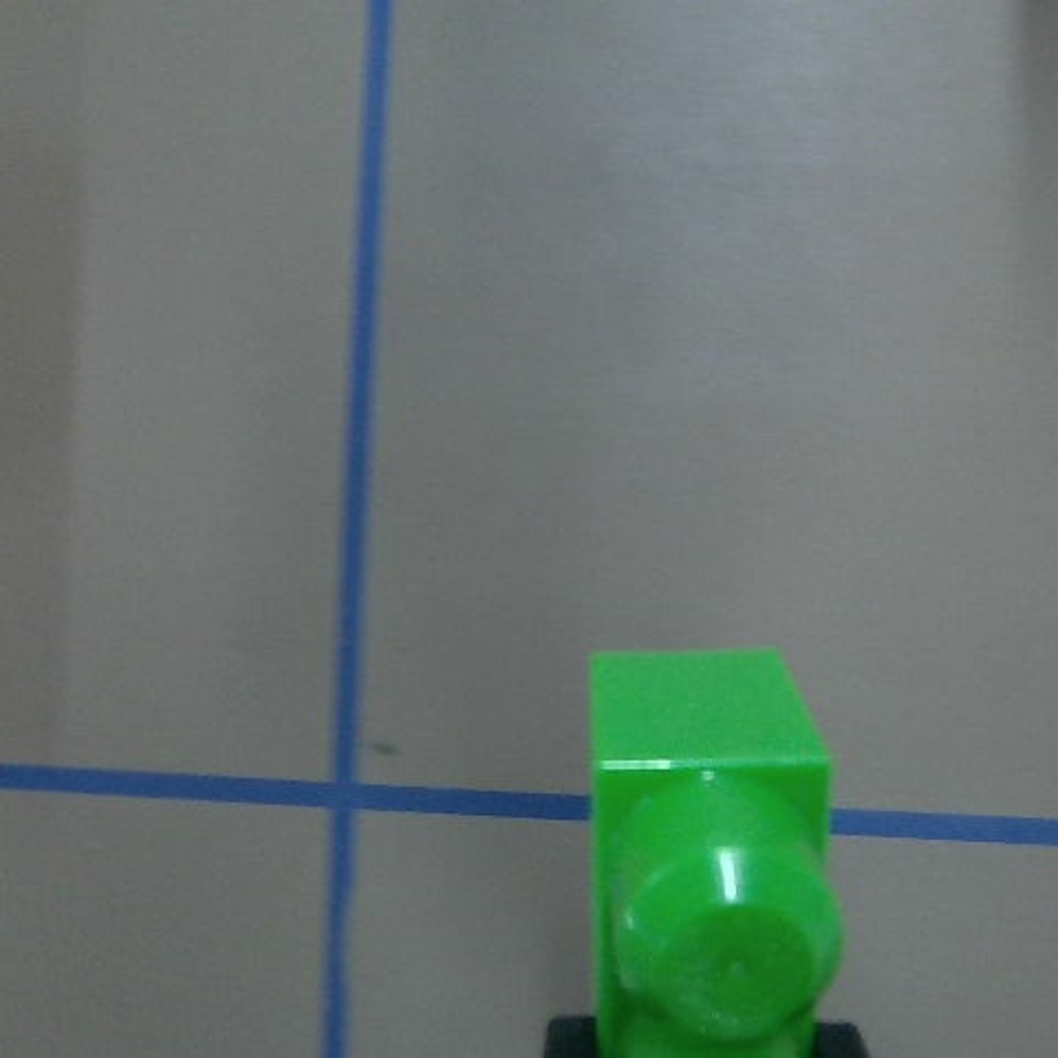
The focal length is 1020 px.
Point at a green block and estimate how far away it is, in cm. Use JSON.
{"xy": [717, 926], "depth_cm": 15.6}
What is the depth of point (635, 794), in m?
0.176
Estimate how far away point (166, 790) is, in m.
0.399
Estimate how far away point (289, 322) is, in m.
0.406
